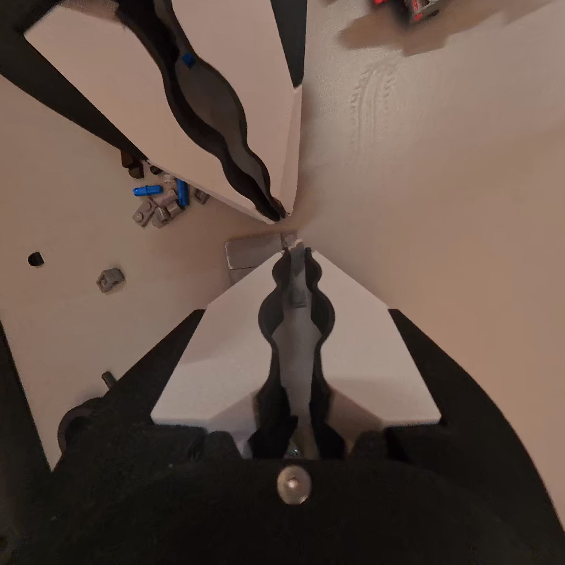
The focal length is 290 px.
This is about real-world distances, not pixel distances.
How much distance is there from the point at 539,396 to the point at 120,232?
0.25m

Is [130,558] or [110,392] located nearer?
[130,558]

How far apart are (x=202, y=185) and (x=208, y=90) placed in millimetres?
80

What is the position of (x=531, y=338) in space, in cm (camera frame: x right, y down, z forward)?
(12.4, 2.8, 13.9)

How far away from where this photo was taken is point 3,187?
200mm

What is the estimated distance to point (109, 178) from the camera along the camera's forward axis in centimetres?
18.3

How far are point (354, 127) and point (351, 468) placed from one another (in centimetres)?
15.2

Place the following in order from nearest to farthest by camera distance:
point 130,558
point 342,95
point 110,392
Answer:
1. point 130,558
2. point 110,392
3. point 342,95

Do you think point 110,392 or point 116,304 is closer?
point 110,392

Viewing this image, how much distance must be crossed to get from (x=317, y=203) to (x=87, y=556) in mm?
147

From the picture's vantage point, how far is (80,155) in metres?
0.19

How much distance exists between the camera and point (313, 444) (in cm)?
16.9

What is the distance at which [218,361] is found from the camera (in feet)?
0.26

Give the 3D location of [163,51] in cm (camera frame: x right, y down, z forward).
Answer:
(-3.5, -6.9, 9.0)

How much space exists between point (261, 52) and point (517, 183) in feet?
0.43

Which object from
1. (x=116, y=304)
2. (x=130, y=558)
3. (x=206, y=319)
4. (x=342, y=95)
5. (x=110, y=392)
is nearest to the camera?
(x=130, y=558)

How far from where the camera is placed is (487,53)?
13.3 centimetres

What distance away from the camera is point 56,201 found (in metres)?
0.19

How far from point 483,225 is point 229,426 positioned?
0.15 meters

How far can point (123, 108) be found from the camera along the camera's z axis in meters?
0.10

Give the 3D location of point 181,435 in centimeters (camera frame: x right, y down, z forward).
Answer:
(-2.0, 3.1, 6.2)

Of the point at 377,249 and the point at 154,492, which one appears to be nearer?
the point at 154,492

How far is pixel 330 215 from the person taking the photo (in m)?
0.16
